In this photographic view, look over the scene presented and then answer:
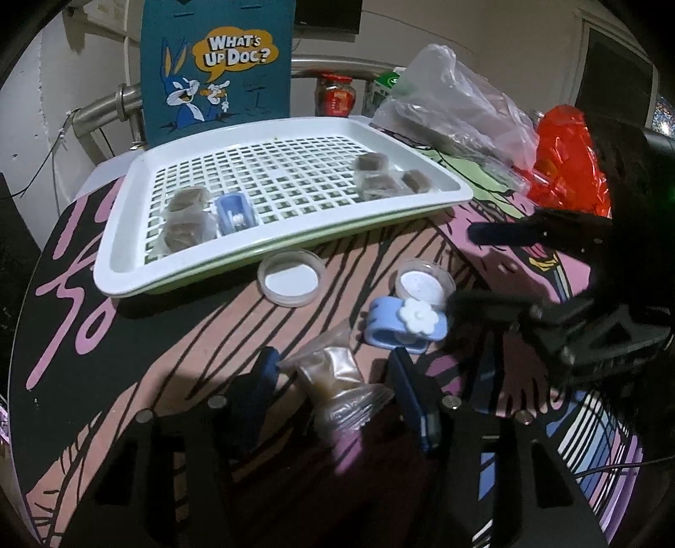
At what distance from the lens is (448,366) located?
136mm

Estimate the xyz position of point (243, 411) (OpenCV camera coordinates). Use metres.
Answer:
(-0.029, 0.041, 0.073)

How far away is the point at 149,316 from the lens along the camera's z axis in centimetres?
13.5

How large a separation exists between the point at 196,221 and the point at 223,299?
0.187 feet

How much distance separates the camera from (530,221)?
14.6 cm

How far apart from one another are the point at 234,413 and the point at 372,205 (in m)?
0.145

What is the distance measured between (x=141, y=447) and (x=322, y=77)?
2.043ft

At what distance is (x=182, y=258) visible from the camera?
0.121 metres

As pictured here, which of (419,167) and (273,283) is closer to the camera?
(273,283)

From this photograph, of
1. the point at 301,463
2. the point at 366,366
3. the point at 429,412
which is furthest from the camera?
the point at 366,366

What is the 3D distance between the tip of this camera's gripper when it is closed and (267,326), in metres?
0.041

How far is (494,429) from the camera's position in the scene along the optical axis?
2.44 inches

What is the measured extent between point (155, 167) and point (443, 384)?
0.370 meters

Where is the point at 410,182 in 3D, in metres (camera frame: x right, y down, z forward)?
(0.071, -0.095, 0.221)

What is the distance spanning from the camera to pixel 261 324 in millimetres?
143

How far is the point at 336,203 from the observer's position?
21.0 centimetres

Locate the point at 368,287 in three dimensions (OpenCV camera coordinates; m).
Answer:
(0.023, 0.002, 0.169)

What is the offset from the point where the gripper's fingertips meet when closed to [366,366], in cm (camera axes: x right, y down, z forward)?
(1.8, 0.9, 0.3)

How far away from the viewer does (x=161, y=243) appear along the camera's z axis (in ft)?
0.529

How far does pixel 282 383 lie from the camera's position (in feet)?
0.402

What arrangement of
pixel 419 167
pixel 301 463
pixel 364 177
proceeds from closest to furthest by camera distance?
pixel 301 463 < pixel 364 177 < pixel 419 167

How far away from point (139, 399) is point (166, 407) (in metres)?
0.019

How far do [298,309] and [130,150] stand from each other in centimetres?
50.7

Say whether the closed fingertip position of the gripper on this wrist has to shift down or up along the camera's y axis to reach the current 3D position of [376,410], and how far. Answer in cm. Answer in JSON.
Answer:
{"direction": "down", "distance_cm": 2.3}

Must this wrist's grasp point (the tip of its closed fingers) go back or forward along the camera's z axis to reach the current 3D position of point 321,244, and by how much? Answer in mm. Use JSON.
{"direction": "forward", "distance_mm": 62}

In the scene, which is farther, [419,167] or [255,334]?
[419,167]
